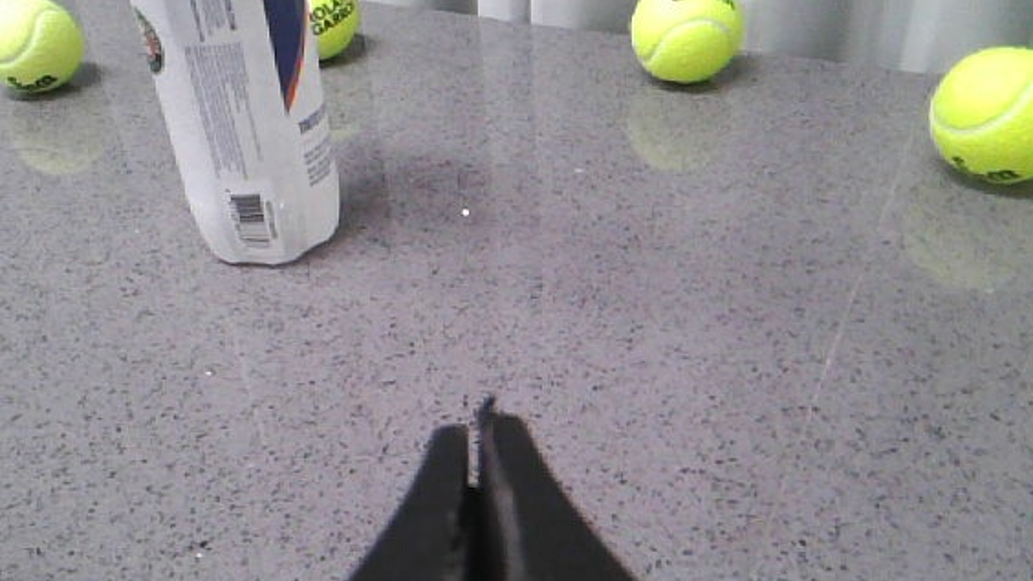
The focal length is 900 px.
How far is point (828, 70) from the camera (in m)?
0.595
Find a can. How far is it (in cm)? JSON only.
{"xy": [231, 43], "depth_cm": 37.1}
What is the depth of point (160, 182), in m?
0.520
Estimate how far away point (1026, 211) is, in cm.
44.4
